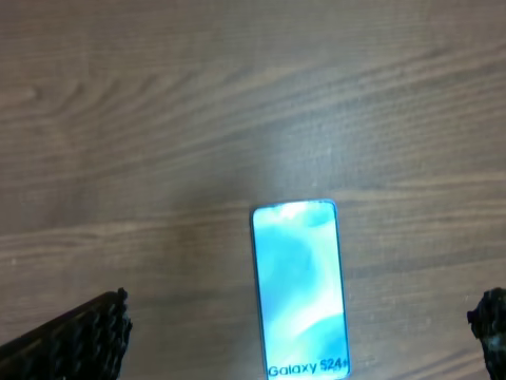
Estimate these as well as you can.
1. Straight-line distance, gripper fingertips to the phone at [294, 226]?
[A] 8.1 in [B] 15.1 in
A
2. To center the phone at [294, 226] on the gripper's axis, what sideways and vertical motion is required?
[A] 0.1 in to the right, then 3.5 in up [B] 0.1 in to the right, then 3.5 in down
B
